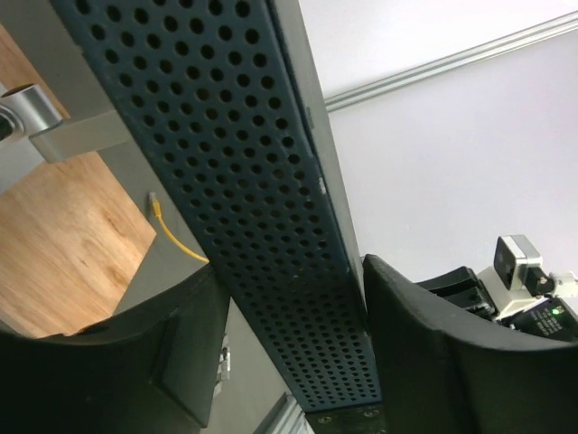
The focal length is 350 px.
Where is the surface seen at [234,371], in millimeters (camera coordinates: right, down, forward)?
(-110, 286, 655)

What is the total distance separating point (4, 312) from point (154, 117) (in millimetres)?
320

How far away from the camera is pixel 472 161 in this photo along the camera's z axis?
0.869 metres

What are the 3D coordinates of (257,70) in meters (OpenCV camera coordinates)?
(-0.008, -0.032, 0.077)

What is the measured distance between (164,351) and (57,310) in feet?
1.117

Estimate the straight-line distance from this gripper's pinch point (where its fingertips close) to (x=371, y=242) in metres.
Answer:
0.796

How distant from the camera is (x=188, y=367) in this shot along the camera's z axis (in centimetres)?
9.1

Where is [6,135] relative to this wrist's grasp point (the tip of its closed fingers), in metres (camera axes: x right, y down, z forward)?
(-0.246, -0.089, 0.149)

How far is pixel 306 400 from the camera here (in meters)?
0.168

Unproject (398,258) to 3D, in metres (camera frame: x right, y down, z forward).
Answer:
(0.268, 0.103, 0.897)

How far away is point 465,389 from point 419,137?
0.929 m

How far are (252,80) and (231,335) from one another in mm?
668

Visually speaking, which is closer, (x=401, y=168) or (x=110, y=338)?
(x=110, y=338)

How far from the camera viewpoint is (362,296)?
0.436ft

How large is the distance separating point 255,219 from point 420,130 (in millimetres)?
901

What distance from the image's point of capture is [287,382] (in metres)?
0.158

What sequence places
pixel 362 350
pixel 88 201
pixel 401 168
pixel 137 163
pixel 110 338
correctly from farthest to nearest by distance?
pixel 401 168 → pixel 137 163 → pixel 88 201 → pixel 362 350 → pixel 110 338

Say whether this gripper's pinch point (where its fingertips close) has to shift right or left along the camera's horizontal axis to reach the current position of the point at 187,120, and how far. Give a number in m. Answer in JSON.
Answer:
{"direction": "left", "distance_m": 0.026}

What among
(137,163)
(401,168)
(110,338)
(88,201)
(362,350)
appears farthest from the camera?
(401,168)

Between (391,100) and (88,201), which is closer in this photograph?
(88,201)

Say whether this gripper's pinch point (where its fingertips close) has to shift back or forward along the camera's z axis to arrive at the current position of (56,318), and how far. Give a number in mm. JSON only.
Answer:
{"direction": "forward", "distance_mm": 189}

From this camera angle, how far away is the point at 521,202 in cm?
83.6

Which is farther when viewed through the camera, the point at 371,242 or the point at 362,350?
the point at 371,242

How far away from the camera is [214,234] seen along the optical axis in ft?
0.346

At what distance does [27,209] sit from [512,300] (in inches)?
18.59

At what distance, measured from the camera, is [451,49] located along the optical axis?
857 millimetres

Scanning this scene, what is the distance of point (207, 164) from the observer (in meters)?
0.091
